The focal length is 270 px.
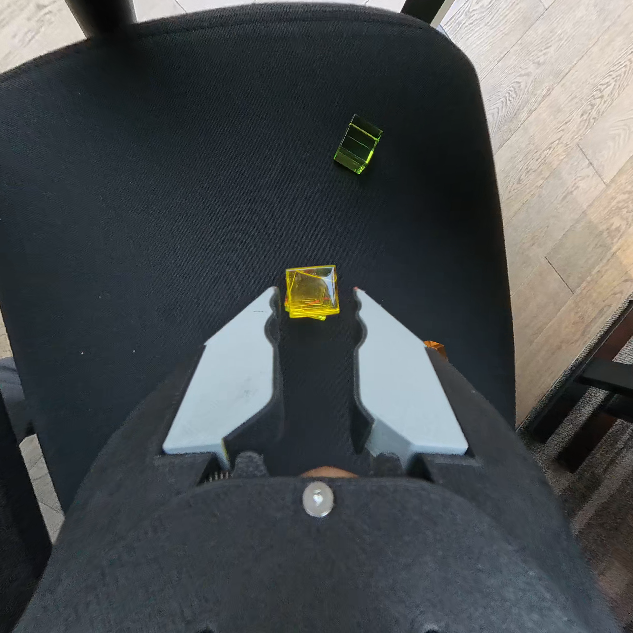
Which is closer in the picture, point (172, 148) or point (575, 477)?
point (172, 148)

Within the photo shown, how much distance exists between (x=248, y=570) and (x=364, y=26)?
305 millimetres

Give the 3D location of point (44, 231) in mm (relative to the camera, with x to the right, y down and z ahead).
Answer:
(-204, -64, 200)

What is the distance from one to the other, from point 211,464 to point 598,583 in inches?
68.58

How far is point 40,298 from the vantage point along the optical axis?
20.7 cm

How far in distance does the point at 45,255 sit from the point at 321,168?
223mm

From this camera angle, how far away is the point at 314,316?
0.554 feet

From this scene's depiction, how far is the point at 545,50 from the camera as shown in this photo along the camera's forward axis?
29.02 inches

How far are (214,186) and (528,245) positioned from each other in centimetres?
92.7

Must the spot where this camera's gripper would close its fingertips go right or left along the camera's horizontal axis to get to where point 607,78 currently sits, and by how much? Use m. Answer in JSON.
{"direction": "right", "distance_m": 0.855}

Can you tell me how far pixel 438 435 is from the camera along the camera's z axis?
0.214ft

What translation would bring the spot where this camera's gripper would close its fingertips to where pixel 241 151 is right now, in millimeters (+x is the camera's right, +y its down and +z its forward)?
(-57, -112, 50)

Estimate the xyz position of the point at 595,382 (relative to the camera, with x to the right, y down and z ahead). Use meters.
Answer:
(0.851, 0.203, 0.810)

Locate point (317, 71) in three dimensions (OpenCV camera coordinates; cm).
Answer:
(0.1, -18.4, 20.0)

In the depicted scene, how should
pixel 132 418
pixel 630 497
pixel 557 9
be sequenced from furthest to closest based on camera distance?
pixel 630 497, pixel 557 9, pixel 132 418

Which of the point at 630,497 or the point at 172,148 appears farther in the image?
the point at 630,497

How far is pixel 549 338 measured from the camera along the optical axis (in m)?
0.837

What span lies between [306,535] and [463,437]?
0.143 feet

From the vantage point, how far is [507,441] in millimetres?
64

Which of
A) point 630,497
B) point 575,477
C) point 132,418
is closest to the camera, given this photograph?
point 132,418

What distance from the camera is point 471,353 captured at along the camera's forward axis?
0.858 ft

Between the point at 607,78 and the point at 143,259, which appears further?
the point at 607,78

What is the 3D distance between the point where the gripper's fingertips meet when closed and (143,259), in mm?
150

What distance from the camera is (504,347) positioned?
27.3 cm

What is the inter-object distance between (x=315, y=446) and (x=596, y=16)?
4.433ft

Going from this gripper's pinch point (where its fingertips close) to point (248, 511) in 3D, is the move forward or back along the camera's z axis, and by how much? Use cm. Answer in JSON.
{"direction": "back", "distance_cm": 10.5}

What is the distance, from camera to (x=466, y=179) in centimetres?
23.8
